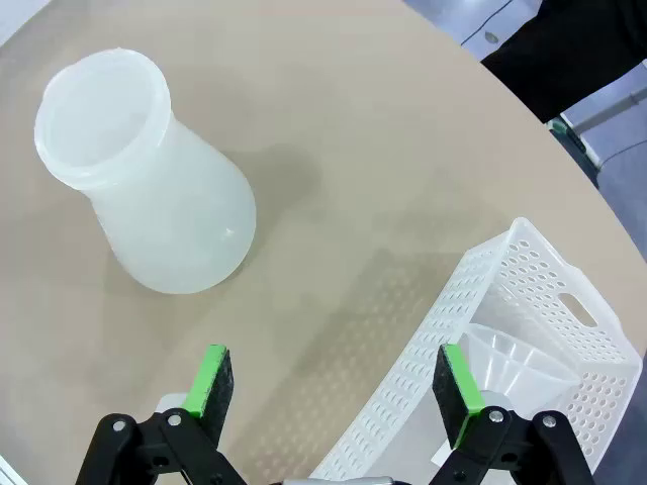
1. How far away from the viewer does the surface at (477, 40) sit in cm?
about 134.2 cm
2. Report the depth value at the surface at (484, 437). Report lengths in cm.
about 8.0 cm
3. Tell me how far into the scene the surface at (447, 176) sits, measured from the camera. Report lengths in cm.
about 29.7 cm
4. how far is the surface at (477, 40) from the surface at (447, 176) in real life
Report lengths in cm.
about 146.4 cm
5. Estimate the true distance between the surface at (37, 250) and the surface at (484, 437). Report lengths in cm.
about 31.6 cm
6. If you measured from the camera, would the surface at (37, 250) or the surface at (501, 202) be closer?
the surface at (37, 250)
